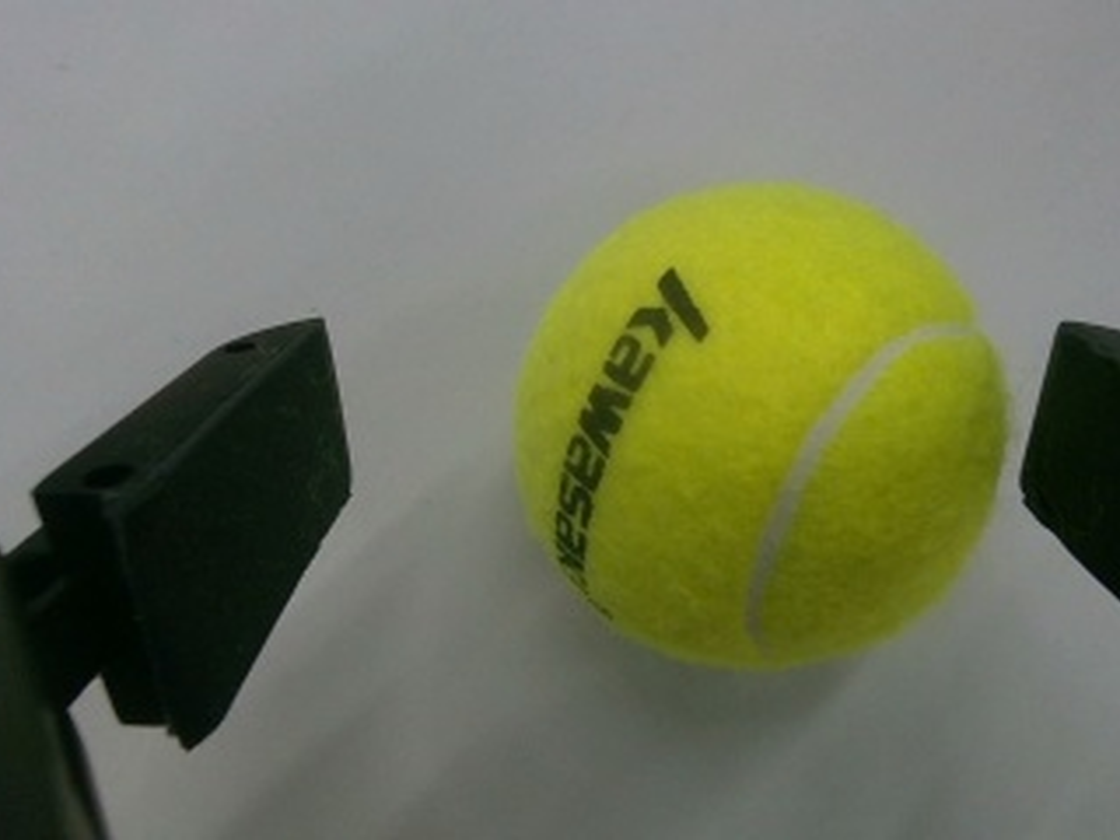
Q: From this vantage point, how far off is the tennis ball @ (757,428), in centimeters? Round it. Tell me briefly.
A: The z-distance from the camera to the tennis ball @ (757,428) is 8 centimeters.
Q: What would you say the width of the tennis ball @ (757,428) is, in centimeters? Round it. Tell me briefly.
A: The tennis ball @ (757,428) is roughly 6 centimeters across.
